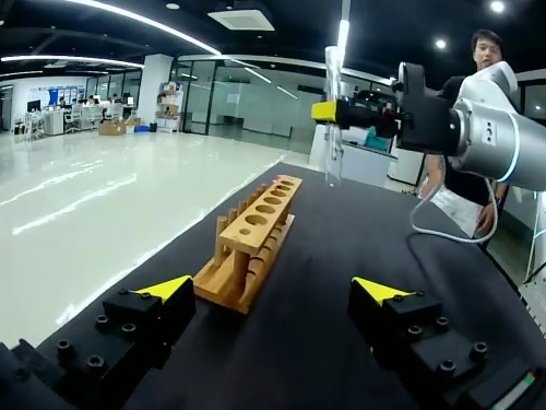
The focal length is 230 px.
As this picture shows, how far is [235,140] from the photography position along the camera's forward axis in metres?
5.72

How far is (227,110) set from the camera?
5.74 meters

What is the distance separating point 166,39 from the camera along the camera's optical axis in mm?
4062

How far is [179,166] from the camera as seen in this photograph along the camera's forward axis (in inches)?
138.42

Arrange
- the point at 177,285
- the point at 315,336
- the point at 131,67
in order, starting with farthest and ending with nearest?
the point at 131,67
the point at 315,336
the point at 177,285

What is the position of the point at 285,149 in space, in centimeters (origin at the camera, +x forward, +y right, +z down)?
(560.7, 30.8, -138.5)

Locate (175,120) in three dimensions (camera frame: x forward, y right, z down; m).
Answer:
(5.725, -2.756, -2.323)

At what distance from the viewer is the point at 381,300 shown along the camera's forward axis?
0.08m

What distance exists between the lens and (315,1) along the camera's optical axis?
2.38 m

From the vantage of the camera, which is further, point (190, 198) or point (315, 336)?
point (190, 198)

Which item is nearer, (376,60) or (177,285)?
(177,285)

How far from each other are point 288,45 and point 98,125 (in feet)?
17.70

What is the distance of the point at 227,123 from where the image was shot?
19.114ft

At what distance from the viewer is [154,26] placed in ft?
10.72

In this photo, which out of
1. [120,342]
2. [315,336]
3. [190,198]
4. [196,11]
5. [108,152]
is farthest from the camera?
[108,152]

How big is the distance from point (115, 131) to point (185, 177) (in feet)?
12.37

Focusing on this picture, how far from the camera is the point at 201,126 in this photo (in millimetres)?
5909

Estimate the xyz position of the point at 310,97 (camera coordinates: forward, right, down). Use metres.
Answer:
(5.433, 0.959, -2.761)

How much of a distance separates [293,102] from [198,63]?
299.1 cm

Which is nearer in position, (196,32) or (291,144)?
(196,32)

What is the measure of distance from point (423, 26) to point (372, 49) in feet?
4.96

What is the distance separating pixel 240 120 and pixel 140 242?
492.9cm

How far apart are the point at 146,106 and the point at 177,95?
1.04 m
